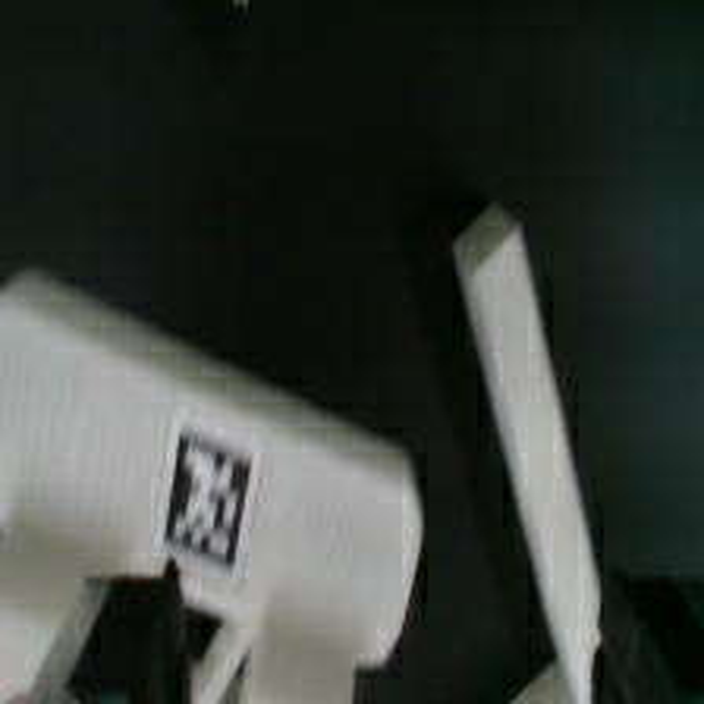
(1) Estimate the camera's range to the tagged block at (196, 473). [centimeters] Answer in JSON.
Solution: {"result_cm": 14.4}
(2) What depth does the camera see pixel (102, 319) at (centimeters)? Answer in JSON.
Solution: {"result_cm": 14.0}
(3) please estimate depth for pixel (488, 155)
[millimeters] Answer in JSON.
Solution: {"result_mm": 226}
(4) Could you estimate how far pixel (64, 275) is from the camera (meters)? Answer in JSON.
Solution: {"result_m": 0.215}
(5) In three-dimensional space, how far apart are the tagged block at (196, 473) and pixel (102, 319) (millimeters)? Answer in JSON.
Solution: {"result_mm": 36}
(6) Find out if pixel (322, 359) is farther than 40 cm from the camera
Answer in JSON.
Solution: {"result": false}
